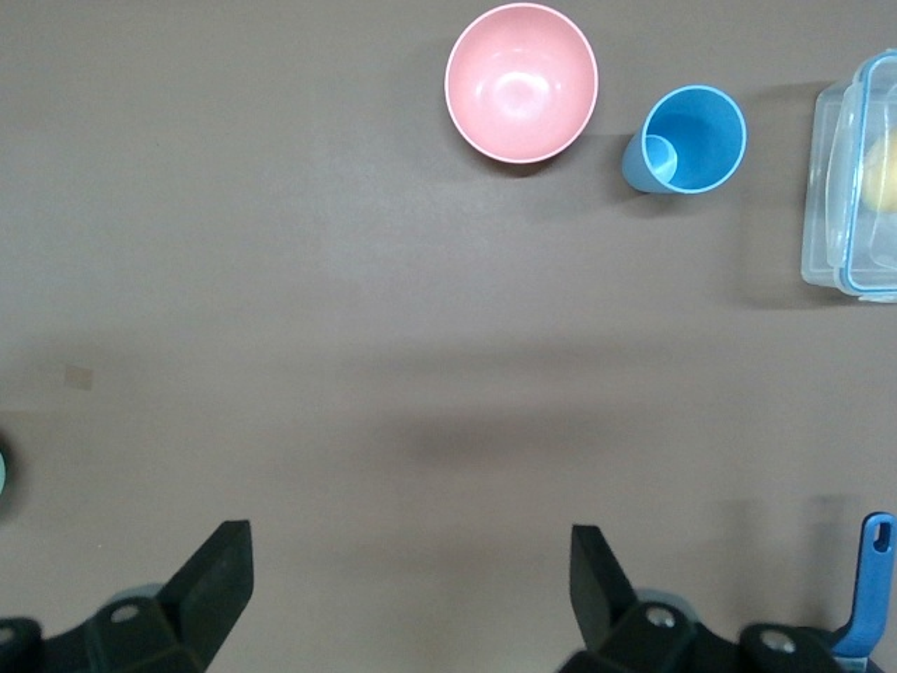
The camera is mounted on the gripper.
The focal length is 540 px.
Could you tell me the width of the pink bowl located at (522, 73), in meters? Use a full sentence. In reality, the pink bowl located at (522, 73) is 0.135 m wide.
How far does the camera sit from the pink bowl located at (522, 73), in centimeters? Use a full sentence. The camera is separated from the pink bowl located at (522, 73) by 51.3 cm.
